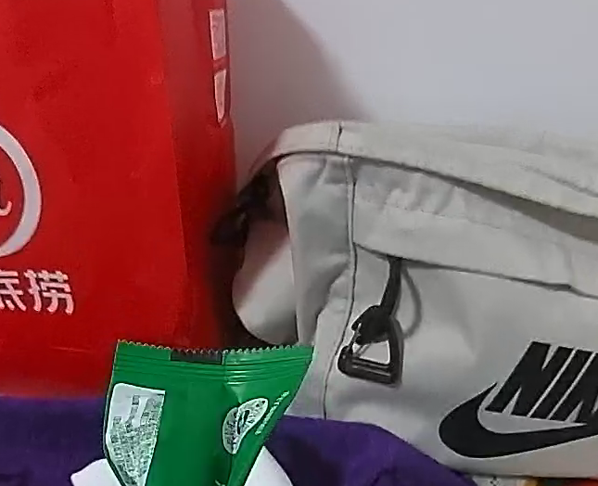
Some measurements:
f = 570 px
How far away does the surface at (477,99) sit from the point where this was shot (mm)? 369
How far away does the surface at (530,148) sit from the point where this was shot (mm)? 301
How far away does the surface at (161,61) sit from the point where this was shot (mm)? 243
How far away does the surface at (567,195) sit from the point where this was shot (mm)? 268
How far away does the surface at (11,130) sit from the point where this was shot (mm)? 254
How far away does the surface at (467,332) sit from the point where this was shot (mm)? 270
